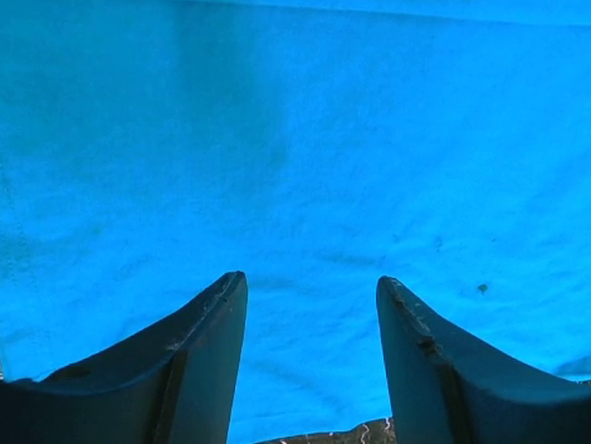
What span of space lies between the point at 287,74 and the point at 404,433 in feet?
0.459

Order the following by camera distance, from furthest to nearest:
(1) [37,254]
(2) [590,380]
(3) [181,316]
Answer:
(2) [590,380] → (1) [37,254] → (3) [181,316]

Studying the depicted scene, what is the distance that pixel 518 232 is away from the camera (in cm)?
25.9

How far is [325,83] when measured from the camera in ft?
0.656

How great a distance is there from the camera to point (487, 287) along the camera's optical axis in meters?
0.273

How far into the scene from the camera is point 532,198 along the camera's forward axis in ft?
0.820

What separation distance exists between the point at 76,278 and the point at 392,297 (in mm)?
152

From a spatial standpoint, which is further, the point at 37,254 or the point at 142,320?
the point at 142,320

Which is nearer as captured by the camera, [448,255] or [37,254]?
[37,254]

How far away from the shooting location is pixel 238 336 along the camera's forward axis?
135 millimetres

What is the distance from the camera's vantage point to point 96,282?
8.67 inches

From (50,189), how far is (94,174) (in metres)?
0.018

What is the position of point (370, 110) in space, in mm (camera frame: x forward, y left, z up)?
(209, -32, 48)

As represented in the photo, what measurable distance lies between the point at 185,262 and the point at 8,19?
0.373 ft

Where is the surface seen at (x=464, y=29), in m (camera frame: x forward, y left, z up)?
(0.200, -0.071, 0.080)

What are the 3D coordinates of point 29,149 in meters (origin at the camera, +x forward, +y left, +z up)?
(0.188, 0.100, 0.028)

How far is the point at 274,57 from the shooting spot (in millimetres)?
191

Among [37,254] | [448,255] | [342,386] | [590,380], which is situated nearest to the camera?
[37,254]

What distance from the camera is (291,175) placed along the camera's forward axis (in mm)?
216

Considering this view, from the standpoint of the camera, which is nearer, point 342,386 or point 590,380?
point 342,386

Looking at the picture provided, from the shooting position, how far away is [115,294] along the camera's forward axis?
22.5cm

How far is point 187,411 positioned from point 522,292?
0.248 meters

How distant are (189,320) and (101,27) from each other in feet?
0.403
